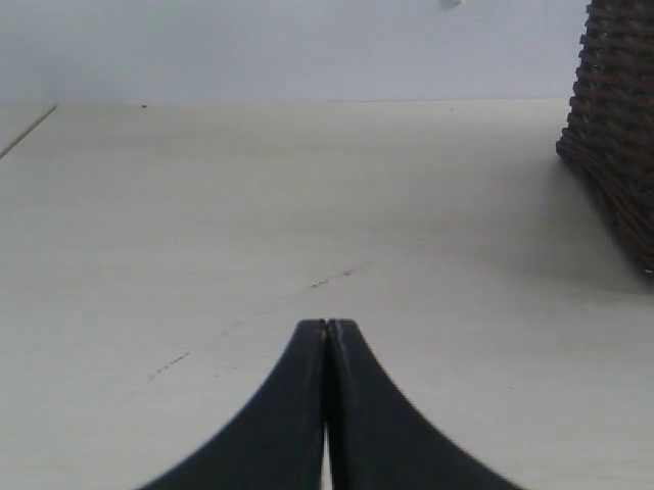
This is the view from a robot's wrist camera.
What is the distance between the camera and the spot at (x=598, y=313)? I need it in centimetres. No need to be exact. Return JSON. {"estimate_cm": 36}
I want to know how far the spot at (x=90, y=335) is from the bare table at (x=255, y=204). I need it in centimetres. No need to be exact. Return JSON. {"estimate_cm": 19}
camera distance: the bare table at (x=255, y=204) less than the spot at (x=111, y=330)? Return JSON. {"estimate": false}
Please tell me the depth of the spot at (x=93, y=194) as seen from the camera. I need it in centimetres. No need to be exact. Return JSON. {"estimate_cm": 50}
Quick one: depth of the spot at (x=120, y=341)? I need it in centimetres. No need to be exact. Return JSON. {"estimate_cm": 35}
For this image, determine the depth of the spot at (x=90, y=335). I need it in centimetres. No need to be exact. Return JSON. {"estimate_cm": 35}
